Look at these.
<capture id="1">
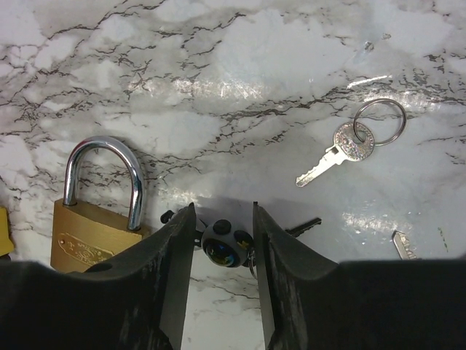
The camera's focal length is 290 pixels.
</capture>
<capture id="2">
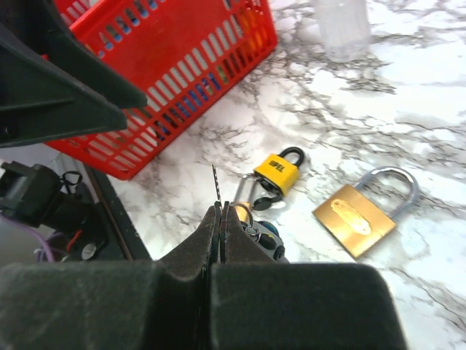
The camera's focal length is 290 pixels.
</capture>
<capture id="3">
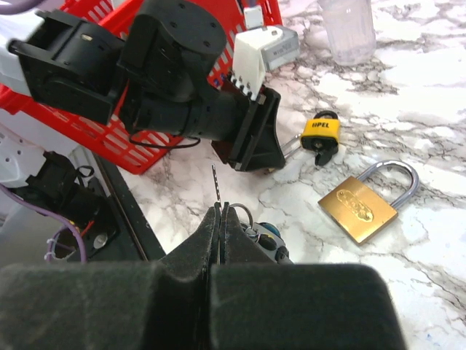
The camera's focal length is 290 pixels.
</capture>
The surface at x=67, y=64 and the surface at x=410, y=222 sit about 34 cm from each other.
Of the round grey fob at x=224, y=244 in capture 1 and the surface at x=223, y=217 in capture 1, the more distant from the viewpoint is the surface at x=223, y=217 in capture 1.
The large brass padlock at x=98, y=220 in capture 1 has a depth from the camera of 17 cm.
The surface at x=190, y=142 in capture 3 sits 53 cm from the camera.
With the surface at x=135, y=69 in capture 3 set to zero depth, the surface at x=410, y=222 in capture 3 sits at 5 cm.
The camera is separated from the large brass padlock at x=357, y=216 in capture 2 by 29 cm.
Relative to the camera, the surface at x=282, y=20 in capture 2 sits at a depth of 56 cm.
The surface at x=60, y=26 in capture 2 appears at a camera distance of 24 cm.
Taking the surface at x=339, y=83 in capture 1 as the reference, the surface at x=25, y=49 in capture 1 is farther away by 4 cm.
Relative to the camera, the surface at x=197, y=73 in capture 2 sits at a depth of 46 cm.
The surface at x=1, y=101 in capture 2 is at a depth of 17 cm.
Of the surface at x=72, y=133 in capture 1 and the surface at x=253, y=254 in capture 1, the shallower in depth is the surface at x=253, y=254 in capture 1.
